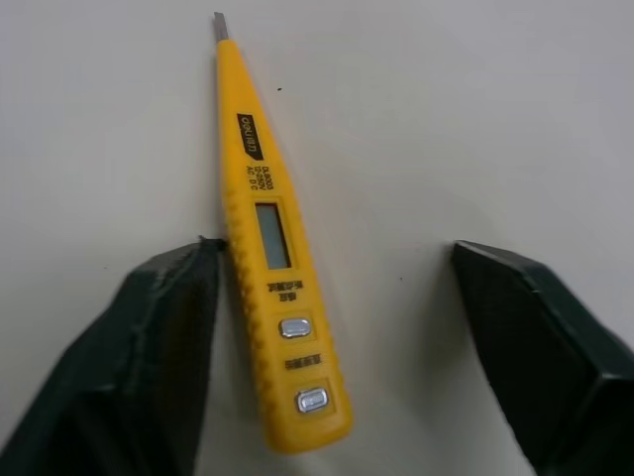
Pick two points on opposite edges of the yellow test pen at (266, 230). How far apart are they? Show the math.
Real span ≈ 1.8 cm
Opposite edges: (229, 240), (301, 221)
Apparent span = √((301 - 229)² + (240 - 221)²) = 74 px
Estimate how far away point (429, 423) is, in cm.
8.9
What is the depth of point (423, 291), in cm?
9.8
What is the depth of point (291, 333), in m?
0.082
